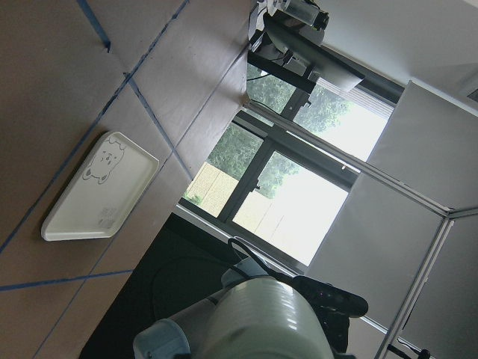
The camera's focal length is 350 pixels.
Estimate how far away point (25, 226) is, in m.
0.530
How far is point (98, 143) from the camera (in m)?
0.580
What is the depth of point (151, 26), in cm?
55.2
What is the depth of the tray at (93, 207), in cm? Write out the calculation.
Actual span ≈ 22.1 cm
Opposite edges: (72, 239), (135, 143)
Span in pixels = sqrt((135 - 72)^2 + (239 - 143)^2) = 115 px
Distance from the camera = focal length * actual span / span in pixels = 350 * 22.1 / 115 = 67.3 cm
